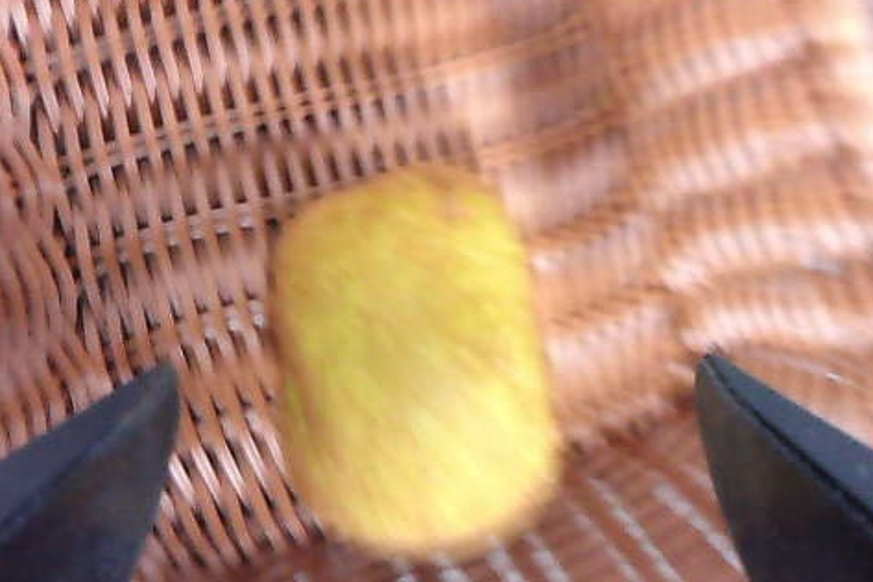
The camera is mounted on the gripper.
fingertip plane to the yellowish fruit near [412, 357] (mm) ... 17
